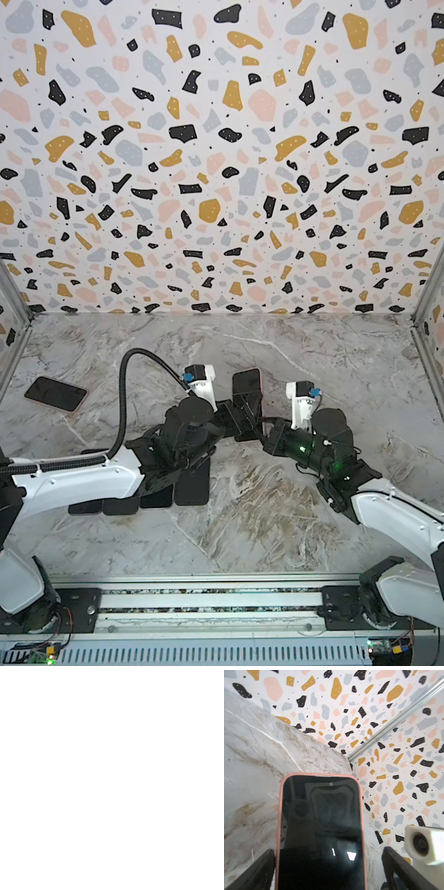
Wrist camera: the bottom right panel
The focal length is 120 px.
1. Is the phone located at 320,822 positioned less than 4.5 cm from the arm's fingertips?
yes
